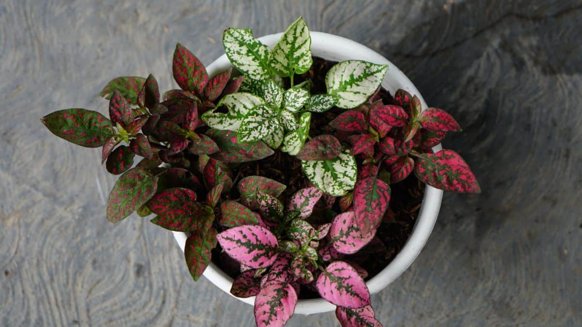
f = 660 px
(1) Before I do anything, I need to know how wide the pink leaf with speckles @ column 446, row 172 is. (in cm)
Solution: Roughly 2.4cm.
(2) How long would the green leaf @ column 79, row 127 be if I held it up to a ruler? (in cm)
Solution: Roughly 4.5cm.
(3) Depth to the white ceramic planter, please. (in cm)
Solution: Roughly 45.2cm.
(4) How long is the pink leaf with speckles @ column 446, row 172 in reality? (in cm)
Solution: Roughly 4.2cm.
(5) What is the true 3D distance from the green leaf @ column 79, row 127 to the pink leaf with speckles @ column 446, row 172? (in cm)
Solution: Roughly 22.3cm.
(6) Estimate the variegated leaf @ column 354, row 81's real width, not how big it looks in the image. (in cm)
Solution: Roughly 2.9cm.
